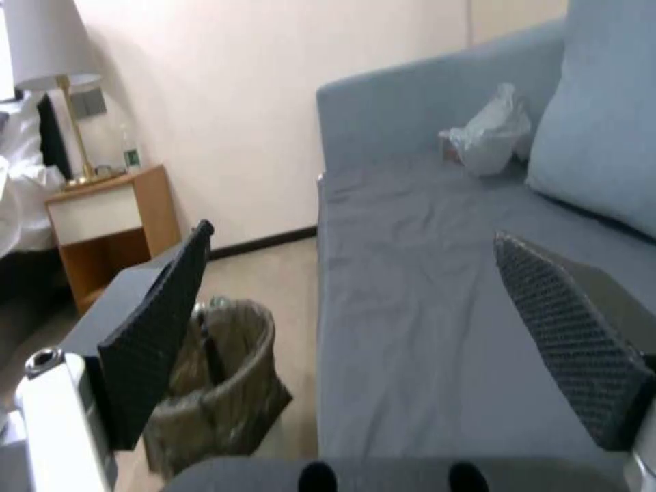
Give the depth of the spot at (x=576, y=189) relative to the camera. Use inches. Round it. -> The camera is 25 in from the spot at (x=576, y=189).
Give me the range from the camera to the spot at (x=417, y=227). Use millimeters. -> About 706 mm from the camera.
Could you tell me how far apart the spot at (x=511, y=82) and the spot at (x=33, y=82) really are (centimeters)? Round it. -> Straight line: 177 cm.
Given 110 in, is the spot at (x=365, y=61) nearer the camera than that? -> Yes.
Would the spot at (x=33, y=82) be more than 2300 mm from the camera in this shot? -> No.
